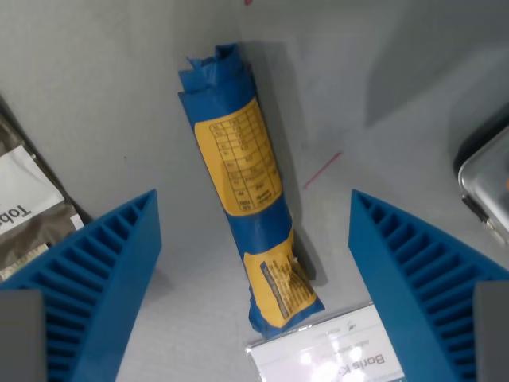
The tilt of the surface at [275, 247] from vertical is 71°.
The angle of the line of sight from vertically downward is 22°.
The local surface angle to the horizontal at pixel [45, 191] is 5°.
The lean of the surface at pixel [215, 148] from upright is 56°.
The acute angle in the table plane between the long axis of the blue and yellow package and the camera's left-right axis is 72°.
